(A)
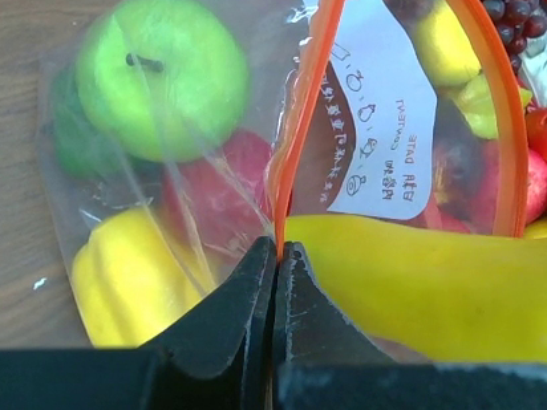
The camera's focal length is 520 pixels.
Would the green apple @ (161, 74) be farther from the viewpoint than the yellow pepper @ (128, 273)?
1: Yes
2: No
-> 2
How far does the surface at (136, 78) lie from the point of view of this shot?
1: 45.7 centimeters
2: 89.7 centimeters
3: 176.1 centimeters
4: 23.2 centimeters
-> 4
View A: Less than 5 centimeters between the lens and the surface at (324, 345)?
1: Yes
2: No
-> 2
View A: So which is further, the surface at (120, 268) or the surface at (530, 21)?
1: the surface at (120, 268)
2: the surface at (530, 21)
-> 2
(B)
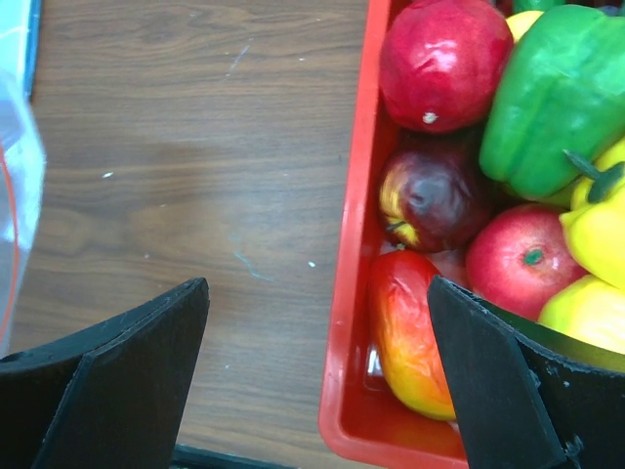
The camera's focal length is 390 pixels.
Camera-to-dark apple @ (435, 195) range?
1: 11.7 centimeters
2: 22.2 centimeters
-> 2
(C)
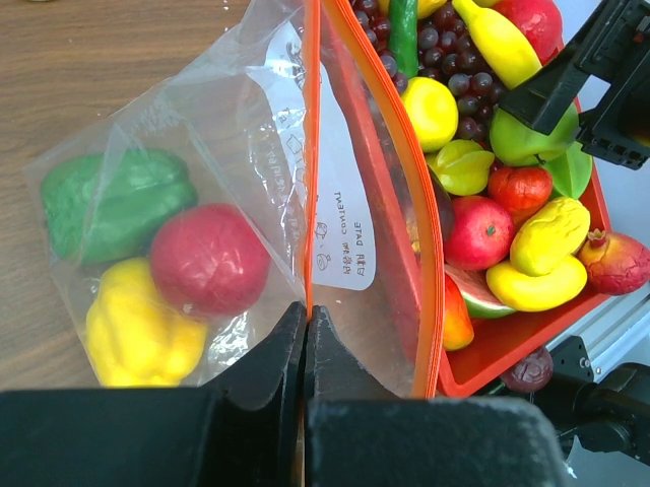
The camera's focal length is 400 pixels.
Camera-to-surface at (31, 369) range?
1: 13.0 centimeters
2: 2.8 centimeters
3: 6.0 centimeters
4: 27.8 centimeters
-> 4
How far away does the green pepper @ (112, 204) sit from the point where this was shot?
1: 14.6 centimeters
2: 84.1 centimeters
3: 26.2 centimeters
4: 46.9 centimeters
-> 3
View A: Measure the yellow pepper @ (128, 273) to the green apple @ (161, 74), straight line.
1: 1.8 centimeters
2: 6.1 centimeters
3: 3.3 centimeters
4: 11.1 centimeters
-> 4
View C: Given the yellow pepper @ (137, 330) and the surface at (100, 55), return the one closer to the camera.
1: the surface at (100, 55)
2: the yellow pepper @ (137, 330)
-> 2
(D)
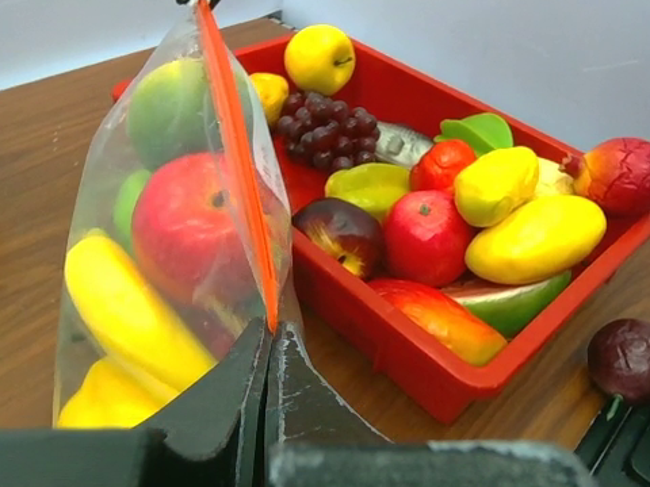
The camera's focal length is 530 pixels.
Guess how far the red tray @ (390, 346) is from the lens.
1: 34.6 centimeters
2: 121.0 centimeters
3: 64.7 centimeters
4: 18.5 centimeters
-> 1
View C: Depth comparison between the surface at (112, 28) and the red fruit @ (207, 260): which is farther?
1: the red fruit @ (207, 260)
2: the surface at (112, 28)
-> 2
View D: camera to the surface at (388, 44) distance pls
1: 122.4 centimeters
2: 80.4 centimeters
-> 2
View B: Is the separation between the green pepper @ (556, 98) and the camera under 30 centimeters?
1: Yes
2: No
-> 1
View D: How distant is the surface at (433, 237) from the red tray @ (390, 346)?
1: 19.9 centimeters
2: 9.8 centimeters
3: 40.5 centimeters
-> 2
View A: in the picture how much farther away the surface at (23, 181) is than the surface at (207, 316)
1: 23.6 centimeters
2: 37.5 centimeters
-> 1
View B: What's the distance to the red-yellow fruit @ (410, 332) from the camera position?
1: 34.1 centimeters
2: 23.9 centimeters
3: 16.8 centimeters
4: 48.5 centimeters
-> 2
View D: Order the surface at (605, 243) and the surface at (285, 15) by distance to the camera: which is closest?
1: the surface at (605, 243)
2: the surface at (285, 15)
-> 1
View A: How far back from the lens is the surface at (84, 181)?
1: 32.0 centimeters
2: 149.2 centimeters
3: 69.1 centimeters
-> 1
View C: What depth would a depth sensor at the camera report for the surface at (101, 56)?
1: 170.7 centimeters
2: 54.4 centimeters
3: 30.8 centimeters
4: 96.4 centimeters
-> 3
